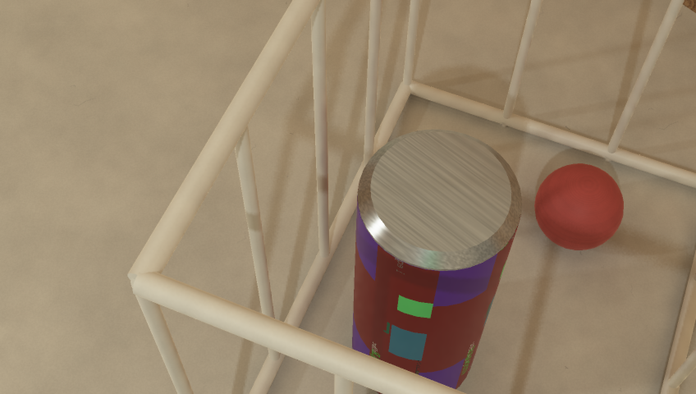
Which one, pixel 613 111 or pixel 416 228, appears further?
pixel 613 111

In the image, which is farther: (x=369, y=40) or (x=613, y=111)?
(x=613, y=111)

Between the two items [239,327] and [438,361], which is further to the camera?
[438,361]

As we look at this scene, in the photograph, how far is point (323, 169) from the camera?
363 millimetres

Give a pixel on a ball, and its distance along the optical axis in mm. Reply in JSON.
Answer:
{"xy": [579, 207], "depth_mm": 407}

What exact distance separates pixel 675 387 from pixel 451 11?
235mm

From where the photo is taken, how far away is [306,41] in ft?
1.651

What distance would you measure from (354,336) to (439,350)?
53 mm

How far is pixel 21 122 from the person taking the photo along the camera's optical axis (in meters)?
0.473

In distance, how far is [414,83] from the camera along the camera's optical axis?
0.479 meters

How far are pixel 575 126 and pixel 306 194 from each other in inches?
5.62

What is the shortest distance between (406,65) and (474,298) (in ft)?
0.602

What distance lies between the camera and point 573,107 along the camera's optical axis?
1.580 ft

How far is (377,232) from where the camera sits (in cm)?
29.1

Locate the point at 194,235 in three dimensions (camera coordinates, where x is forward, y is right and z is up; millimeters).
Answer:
(440, -73, -18)

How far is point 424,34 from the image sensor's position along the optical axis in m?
0.507

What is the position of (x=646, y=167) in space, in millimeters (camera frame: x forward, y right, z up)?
(455, 146, 14)

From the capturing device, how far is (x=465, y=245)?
286mm
